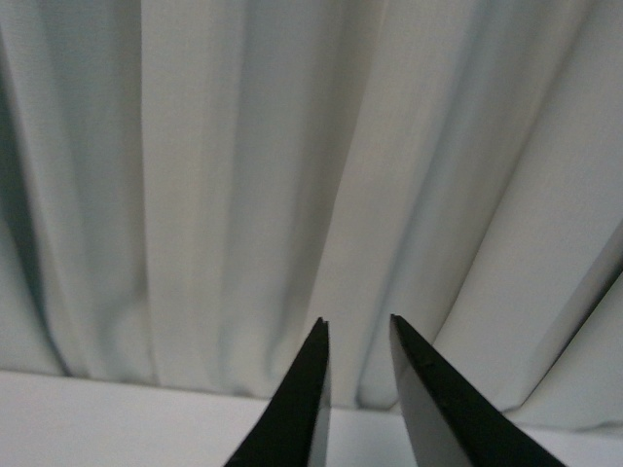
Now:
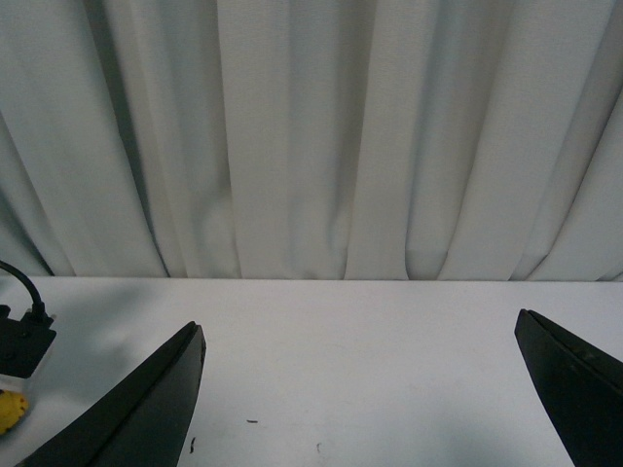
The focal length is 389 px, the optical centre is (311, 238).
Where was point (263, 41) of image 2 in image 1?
[200, 118]
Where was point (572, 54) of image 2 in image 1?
[588, 259]
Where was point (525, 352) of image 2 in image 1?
on the gripper
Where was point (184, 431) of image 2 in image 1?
on the gripper
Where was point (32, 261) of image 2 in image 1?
out of view
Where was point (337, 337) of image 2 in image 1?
out of view
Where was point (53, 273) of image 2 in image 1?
out of view
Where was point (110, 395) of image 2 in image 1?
on the gripper
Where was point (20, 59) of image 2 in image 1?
out of view
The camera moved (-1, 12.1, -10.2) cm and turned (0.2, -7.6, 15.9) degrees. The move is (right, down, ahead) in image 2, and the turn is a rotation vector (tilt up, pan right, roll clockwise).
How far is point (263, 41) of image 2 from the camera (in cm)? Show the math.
Match in image 1: (200, 118)
Lens distortion: small
With the camera's turn undone = (200, 118) rotated by (-0.2, 7.6, -15.9) degrees = (226, 150)
Disparity in y = 150 - 41 = 109 px
Pixels from centre = 150 - 238 = -88 px
Depth = (focal length × move down - pixels from centre × move ahead) / disparity = (389 × 12.1 - (-88) × (-10.2)) / 109 = (4706.9 - 897.6) / 109 = 3809.3 / 109 = 34.9 cm
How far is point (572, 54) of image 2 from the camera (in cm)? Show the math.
Match in image 1: (588, 259)
Lens distortion: small
With the camera's turn undone = (588, 259) rotated by (-0.2, 7.6, -15.9) degrees = (668, 170)
Disparity in y = 170 - 54 = 116 px
Pixels from centre = 170 - 238 = -68 px
Depth = (focal length × move down - pixels from centre × move ahead) / disparity = (389 × 12.1 - (-68) × (-10.2)) / 116 = (4706.9 - 693.6) / 116 = 4013.3 / 116 = 34.6 cm
